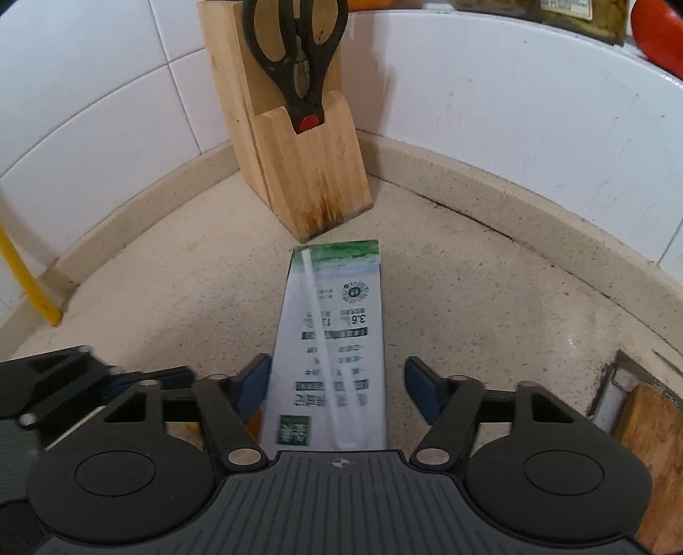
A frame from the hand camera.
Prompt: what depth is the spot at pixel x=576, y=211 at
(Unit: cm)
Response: 18.3 centimeters.

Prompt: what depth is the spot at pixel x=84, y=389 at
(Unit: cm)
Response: 11.0 centimeters.

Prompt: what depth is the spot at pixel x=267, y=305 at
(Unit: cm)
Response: 22.7 centimeters.

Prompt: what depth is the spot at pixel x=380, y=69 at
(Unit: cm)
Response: 23.5 centimeters.

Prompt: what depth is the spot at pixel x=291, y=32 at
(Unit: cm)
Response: 14.2 centimeters.

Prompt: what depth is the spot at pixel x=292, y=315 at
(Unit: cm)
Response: 16.6 centimeters.

